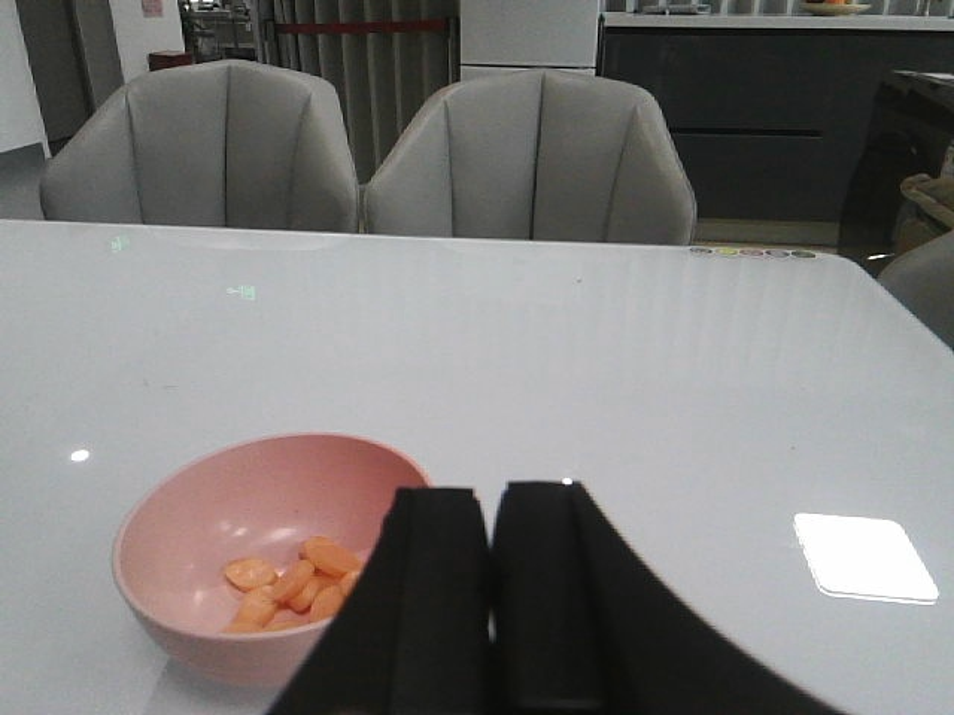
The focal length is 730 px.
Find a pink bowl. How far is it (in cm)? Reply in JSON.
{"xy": [263, 495], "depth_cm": 37.6}
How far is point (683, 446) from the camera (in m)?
0.48
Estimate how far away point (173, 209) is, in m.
1.19
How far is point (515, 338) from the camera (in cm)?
62.6
